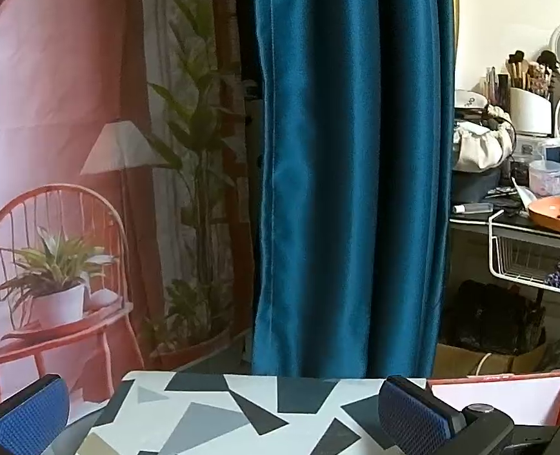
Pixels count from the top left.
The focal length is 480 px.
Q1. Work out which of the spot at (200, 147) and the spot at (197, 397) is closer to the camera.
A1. The spot at (197, 397)

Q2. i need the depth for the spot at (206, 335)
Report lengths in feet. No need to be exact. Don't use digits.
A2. Five feet

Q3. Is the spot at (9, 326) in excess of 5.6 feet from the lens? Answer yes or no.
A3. No

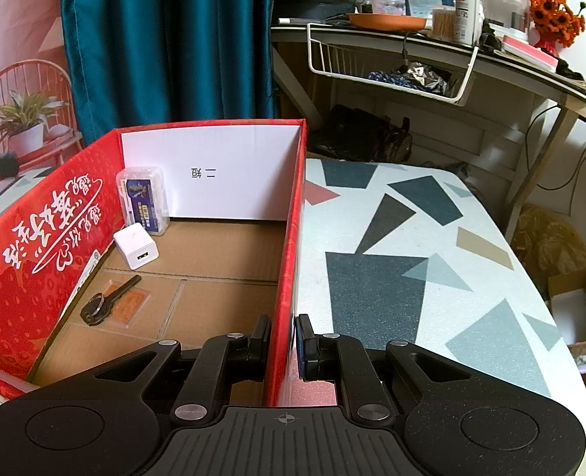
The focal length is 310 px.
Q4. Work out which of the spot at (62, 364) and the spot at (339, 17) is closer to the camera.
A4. The spot at (62, 364)

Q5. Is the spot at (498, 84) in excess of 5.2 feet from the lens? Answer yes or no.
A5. No

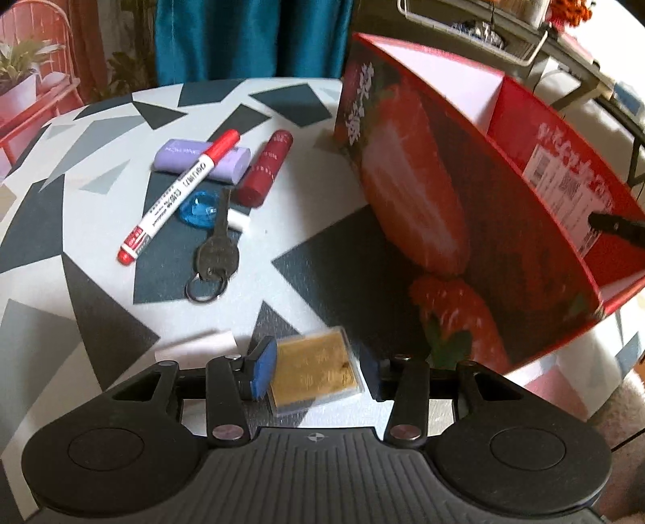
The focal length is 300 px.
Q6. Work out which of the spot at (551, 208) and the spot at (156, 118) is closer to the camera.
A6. The spot at (551, 208)

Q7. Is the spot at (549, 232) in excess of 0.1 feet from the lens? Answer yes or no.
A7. Yes

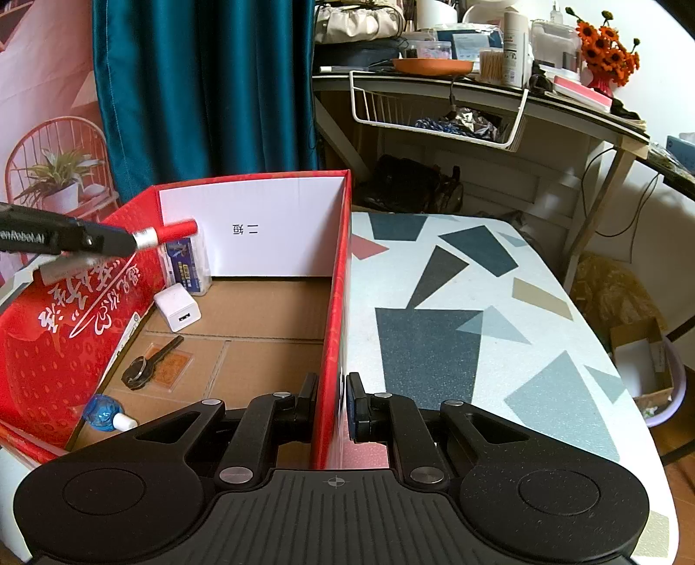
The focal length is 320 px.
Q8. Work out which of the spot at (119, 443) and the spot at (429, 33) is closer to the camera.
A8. The spot at (119, 443)

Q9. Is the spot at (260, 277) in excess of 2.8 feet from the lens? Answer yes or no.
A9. No

